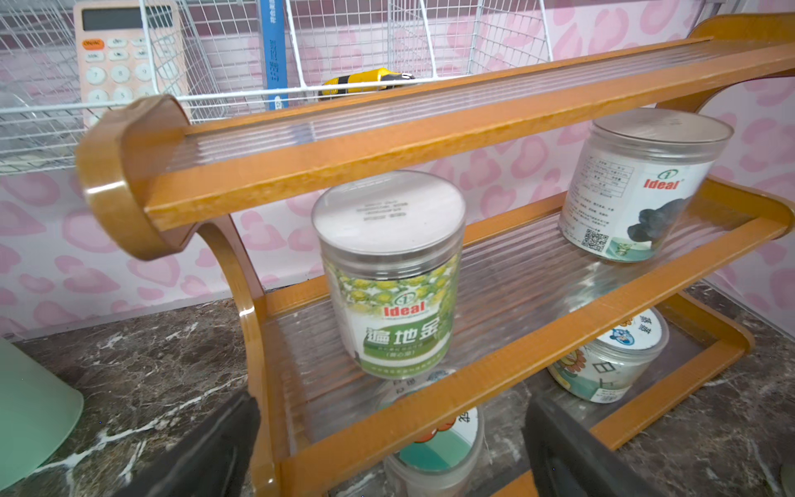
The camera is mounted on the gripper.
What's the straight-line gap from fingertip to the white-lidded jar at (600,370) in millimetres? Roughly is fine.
272
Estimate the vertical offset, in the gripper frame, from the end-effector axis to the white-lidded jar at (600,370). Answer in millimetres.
down by 130
